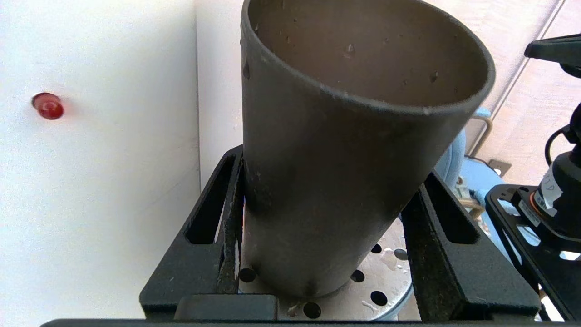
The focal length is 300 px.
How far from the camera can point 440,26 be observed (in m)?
0.071

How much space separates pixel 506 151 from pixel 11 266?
138.7cm

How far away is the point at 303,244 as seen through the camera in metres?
0.075

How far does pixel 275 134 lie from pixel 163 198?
0.083 m

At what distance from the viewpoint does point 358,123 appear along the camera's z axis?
4.5 centimetres

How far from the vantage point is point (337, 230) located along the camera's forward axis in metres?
0.069

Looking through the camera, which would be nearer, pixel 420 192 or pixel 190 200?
pixel 420 192

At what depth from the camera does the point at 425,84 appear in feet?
0.251

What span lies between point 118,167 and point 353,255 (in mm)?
81

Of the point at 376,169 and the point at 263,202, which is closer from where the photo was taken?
the point at 376,169

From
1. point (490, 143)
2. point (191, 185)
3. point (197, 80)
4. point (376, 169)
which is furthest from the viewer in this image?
point (490, 143)

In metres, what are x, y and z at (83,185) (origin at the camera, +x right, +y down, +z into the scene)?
(-0.068, 0.006, 0.095)

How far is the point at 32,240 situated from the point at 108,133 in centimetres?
4.7

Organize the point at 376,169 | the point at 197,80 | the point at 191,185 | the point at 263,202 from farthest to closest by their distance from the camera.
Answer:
the point at 191,185
the point at 197,80
the point at 263,202
the point at 376,169

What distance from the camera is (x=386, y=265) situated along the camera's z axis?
0.162m

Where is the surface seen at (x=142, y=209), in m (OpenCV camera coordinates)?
(-0.059, 0.017, 0.115)

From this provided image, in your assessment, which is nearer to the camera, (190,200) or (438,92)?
(438,92)

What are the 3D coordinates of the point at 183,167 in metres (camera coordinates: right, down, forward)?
(-0.044, 0.000, 0.119)

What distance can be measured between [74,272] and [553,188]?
1.489 feet

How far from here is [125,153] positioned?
9.8 cm

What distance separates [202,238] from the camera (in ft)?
0.227

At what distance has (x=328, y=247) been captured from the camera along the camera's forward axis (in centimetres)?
7.4

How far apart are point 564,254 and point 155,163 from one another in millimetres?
434
